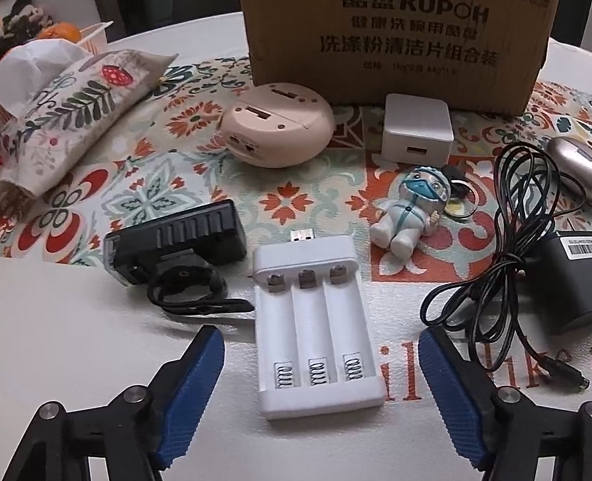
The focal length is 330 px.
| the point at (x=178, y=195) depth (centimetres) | 19.4 |
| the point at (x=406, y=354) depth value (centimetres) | 12.2 |
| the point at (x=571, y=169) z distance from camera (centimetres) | 15.2 |
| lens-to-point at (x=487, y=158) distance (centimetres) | 18.9 |
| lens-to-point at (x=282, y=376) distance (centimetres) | 11.3 |
